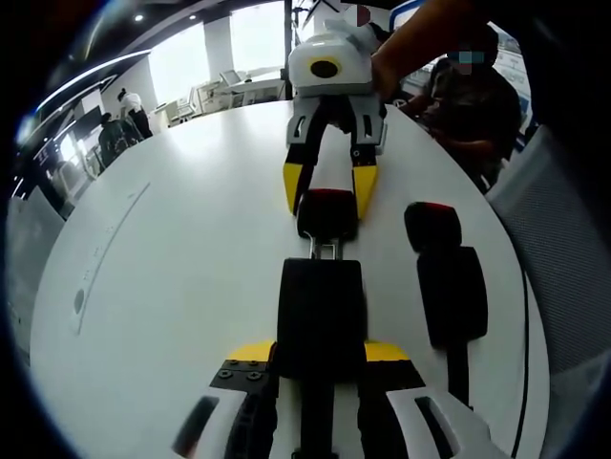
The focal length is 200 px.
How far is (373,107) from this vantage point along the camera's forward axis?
0.16 m

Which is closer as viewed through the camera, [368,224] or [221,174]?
[368,224]

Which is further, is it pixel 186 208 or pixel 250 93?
pixel 250 93

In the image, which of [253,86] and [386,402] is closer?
[386,402]

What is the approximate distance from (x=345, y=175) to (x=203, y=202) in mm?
177

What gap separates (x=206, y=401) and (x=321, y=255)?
0.439 ft

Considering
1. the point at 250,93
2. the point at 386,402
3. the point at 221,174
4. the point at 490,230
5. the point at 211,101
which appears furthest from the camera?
the point at 211,101

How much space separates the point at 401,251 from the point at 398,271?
20 millimetres

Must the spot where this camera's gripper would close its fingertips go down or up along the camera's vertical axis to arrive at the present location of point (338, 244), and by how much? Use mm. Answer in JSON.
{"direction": "up", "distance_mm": 59}

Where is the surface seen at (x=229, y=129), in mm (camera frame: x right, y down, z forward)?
(-198, -262, 374)

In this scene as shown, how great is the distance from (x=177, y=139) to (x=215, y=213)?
41.9cm

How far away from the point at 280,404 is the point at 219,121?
60.4 cm

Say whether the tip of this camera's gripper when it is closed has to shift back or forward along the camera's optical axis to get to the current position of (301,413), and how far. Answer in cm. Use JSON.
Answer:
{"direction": "back", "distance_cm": 2.3}

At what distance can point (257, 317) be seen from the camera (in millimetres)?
136

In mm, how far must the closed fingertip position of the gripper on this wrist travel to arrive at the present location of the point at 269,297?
53

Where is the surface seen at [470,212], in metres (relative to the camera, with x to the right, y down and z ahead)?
(0.195, -0.041, 0.202)

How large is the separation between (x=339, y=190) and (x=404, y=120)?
0.40m

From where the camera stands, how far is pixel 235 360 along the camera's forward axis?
0.260ft

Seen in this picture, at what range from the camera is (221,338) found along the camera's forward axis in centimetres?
12.5

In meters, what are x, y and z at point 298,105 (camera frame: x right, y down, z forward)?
(-0.020, -0.150, 0.180)

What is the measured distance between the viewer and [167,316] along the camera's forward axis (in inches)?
5.15

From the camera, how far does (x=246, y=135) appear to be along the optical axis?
0.34m

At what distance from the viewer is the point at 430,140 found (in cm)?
33.3

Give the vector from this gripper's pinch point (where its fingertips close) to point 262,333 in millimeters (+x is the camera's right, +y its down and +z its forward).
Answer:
(-42, 3, 13)

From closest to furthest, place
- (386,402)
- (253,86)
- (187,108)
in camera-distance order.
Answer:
(386,402), (253,86), (187,108)

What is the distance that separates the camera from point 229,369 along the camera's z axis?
0.07 meters

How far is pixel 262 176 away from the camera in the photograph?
24.0 cm
